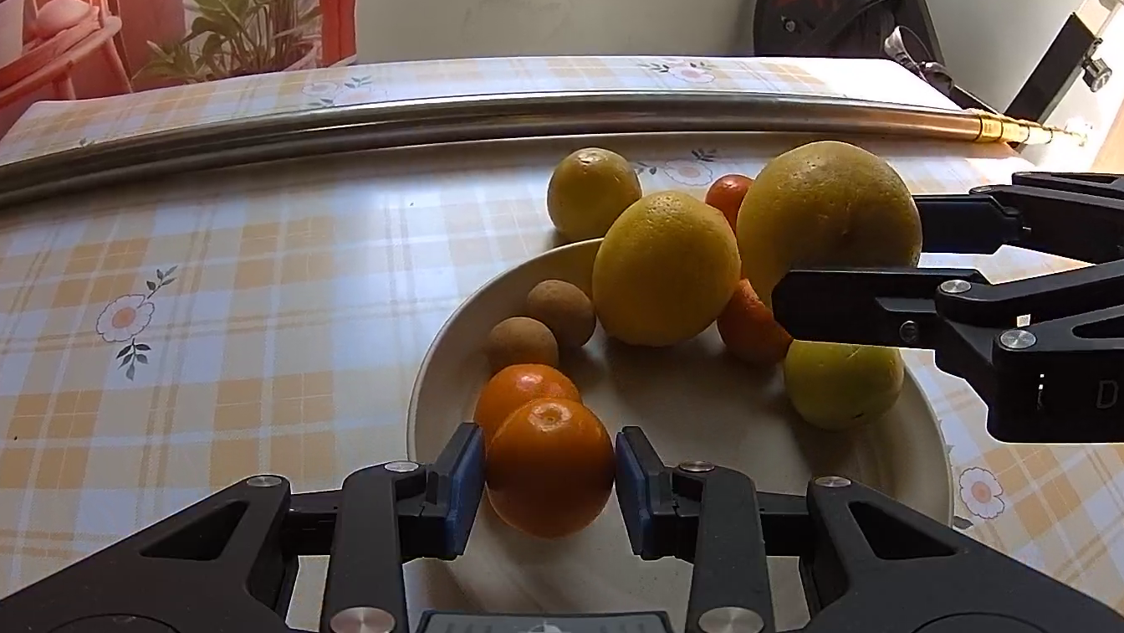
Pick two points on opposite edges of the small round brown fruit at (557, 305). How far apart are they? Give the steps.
Real size ≈ 2.9 cm
Edges: (536, 285), (591, 336)
Size in pixels = √((591 − 536)² + (336 − 285)²) = 75 px
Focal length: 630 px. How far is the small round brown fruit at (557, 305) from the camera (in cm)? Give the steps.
Depth = focal length × real size ÷ size in pixels = 630 × 2.9 ÷ 75 = 24.4 cm
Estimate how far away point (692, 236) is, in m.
0.225
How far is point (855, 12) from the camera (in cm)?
105.8
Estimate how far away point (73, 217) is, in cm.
29.3
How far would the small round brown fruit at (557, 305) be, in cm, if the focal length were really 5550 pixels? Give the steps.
Depth = focal length × real size ÷ size in pixels = 5550 × 2.9 ÷ 75 = 214.6 cm
